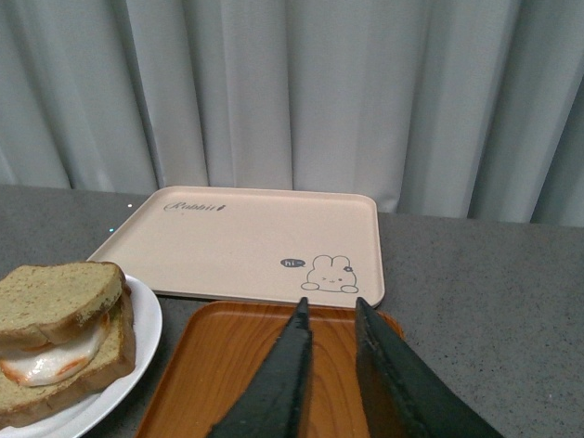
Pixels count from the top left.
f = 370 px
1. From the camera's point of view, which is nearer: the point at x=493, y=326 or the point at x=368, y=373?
The point at x=368, y=373.
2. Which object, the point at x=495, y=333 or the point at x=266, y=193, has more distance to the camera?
The point at x=266, y=193.
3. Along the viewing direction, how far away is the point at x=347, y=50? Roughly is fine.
~50 cm.
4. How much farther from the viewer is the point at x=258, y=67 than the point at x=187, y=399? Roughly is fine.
~20 cm.
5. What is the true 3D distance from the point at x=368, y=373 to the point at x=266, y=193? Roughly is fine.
~55 cm.
